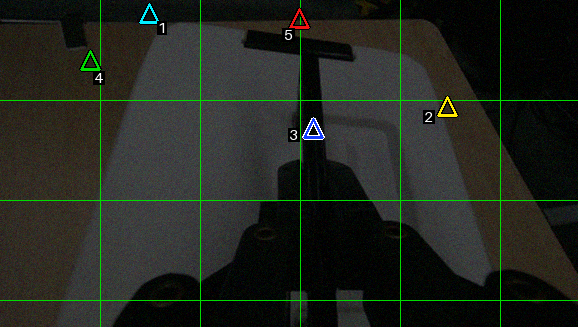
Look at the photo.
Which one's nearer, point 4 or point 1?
point 4
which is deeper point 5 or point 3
point 5
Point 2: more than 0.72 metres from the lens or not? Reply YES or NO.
NO
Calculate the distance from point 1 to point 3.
~1.345 metres
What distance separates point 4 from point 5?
~1.131 metres
